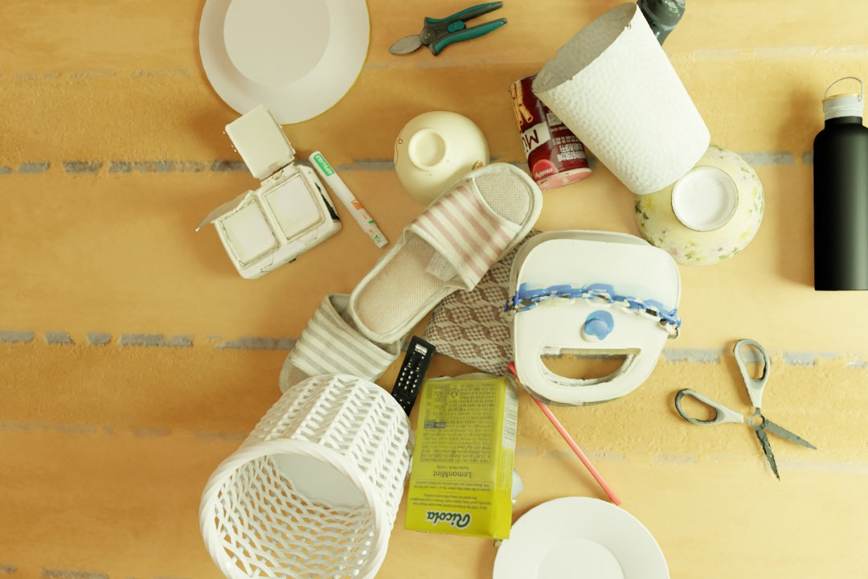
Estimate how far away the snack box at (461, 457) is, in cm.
84.4
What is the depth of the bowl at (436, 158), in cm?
86.6
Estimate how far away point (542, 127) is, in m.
0.811
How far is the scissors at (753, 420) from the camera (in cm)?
84.5
